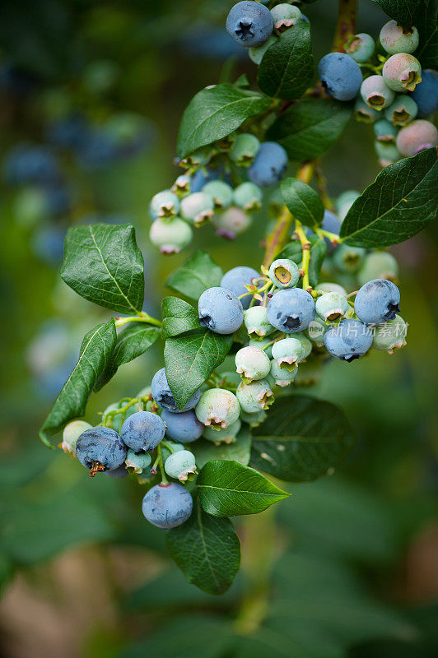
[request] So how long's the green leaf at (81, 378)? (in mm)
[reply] I make the green leaf at (81, 378) about 41mm.
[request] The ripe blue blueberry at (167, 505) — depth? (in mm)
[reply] The ripe blue blueberry at (167, 505) sits about 259mm away.
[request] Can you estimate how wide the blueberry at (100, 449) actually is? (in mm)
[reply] I'd estimate 15mm.
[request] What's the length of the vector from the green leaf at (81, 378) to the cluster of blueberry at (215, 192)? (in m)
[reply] Looks like 0.09m.
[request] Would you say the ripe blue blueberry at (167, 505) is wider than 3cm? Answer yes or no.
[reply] no
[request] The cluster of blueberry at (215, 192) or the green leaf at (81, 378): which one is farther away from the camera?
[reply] The cluster of blueberry is the farther one.
